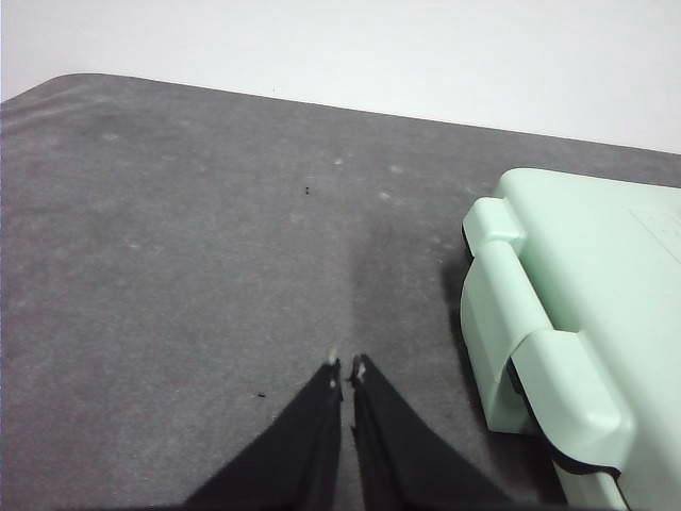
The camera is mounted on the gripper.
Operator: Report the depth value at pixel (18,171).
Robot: Approx. 40.9 cm
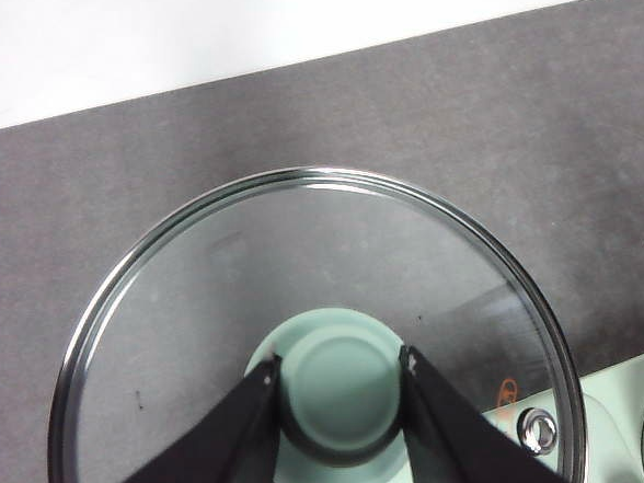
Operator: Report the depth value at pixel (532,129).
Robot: Approx. 49.4 cm
